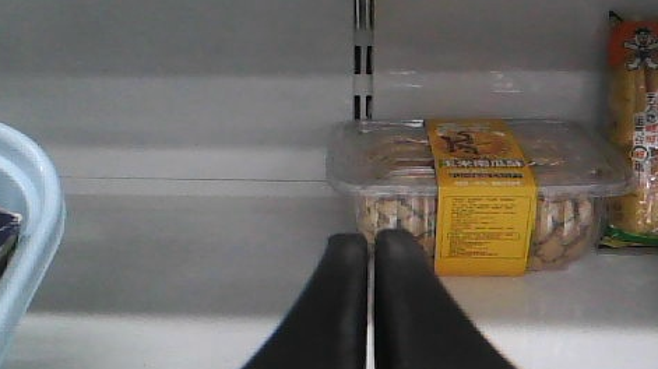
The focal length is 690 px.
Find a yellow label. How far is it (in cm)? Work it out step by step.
Pixel: (484, 174)
Opposite edges: (438, 199), (535, 193)
Size in the image = √((535 − 438)² + (199 − 193)²) = 97 px
Real size ≈ 7.2 cm
Depth = focal length × real size ÷ size in the image = 690 × 7.2 ÷ 97 = 51.2 cm
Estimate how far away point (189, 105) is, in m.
0.676
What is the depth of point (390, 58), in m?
0.656
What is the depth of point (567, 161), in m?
0.559
